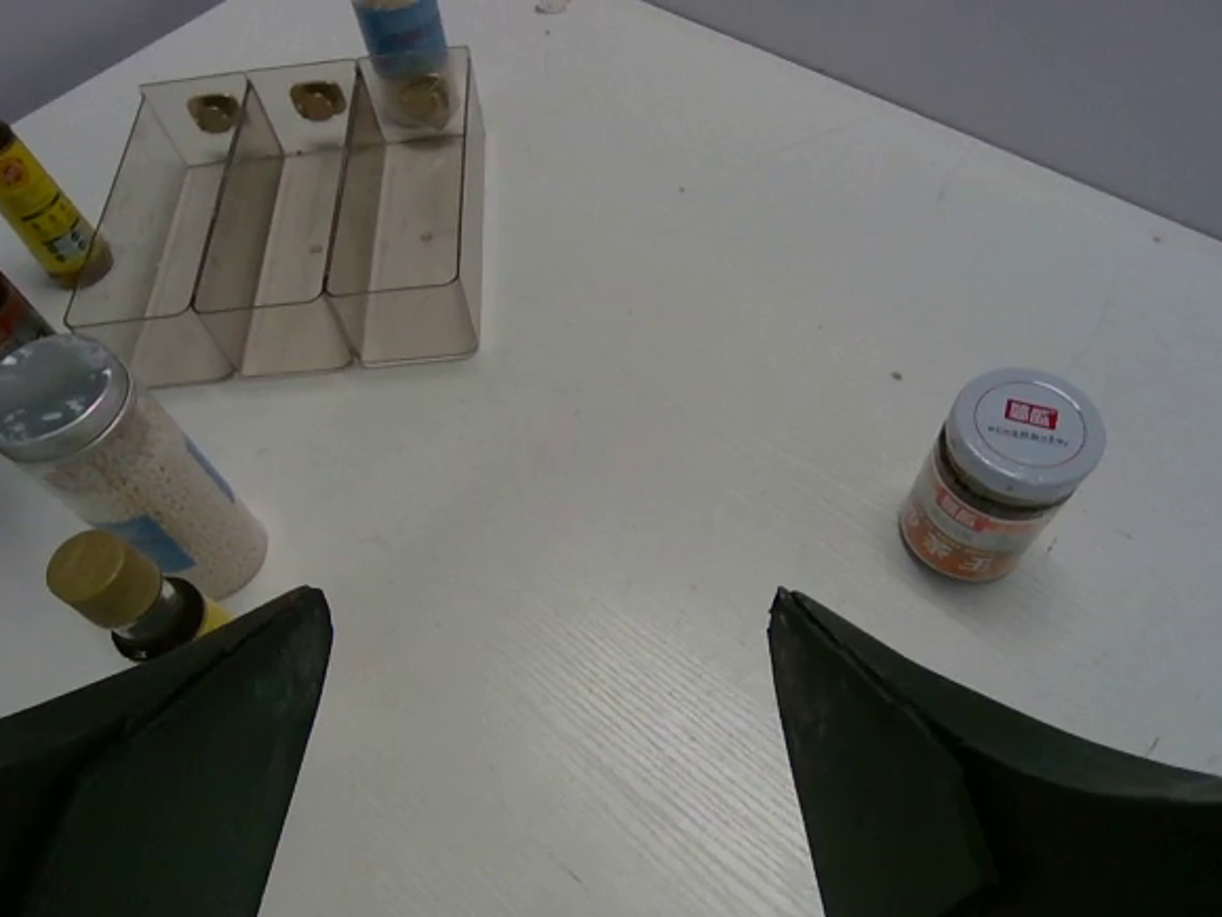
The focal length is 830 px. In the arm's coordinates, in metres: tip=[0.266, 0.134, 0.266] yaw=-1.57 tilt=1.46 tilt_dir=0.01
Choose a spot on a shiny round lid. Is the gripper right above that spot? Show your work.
Shiny round lid: at (1027, 433)
Spot straight below the gripper: (611, 864)
Error right in the picture ≈ 0.177 m
Error up in the picture ≈ 0.148 m
Picture right, in the arm's axes = (cos(yaw), sin(yaw)) = (cos(-1.57), sin(-1.57)) = (0.001, -1.000)
Picture up, in the arm's axes = (-sin(yaw), cos(yaw)) = (1.000, 0.001)
Move = error right * picture right + error up * picture up = 0.177 * (0.001, -1.000) + 0.148 * (1.000, 0.001) = (0.148, -0.177) m
Target = tip + move = (0.266, 0.134) + (0.148, -0.177) = (0.414, -0.043) m
Length of the move = sqrt(0.148^2 + (-0.177)^2) = 0.231 m
Lined up (within 0.02 m)? 0.231 >= 0.02, so no
